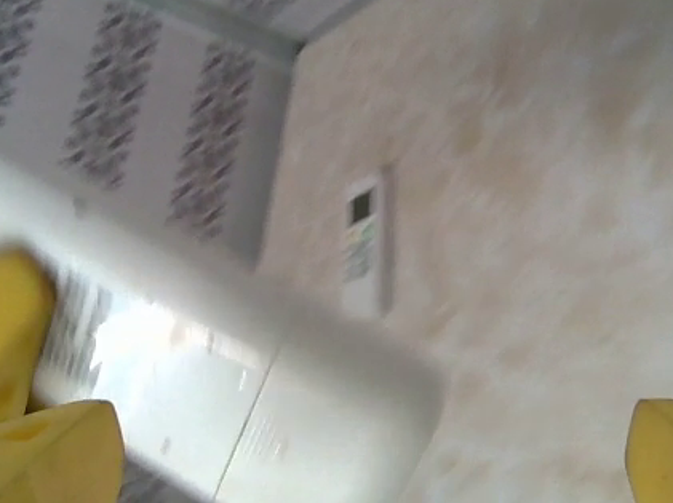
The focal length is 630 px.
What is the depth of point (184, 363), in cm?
13.5
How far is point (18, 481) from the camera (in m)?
0.068
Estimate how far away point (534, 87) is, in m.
0.449
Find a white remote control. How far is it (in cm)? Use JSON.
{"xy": [365, 241], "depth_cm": 55.3}
